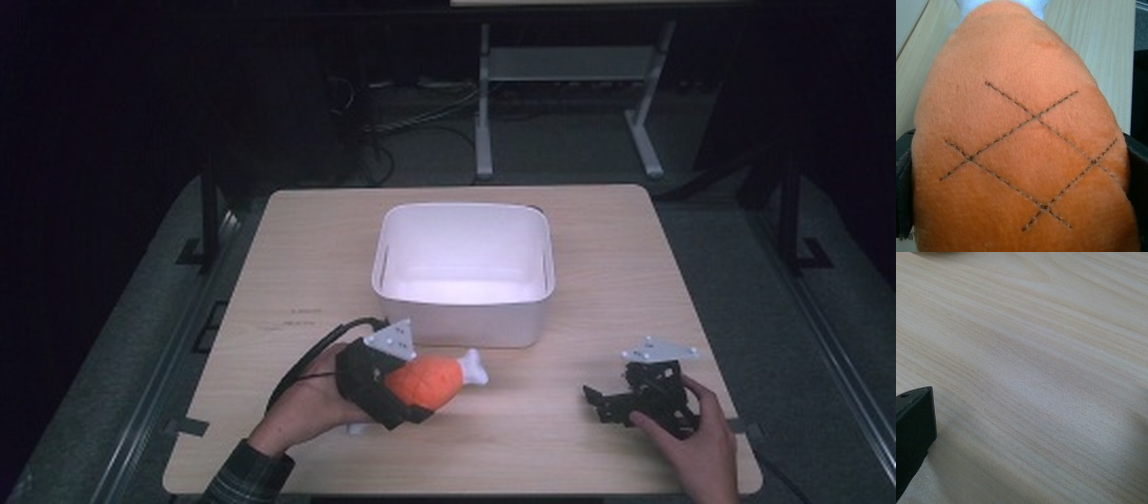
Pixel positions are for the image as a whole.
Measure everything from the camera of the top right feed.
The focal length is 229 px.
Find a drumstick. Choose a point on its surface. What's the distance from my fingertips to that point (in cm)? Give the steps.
Where the fingertips would meet: pixel (1012, 141), depth ≈ 11.4 cm
Drumstick: pixel (1017, 142), depth ≈ 6.3 cm
Forward = object depth − fingertip depth = 6.3 − 11.4 = -5.1 cm
Right of the fingertips ≈ -0.3 cm
Down from the fingertips ≈ -0.3 cm
Distance = √(forward² + right² + down²) = √((-5.1)² + (-0.3)² + (-0.3)²) = 5.1 cm
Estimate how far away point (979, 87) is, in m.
0.067
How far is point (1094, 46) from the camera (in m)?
0.229
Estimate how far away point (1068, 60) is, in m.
0.073
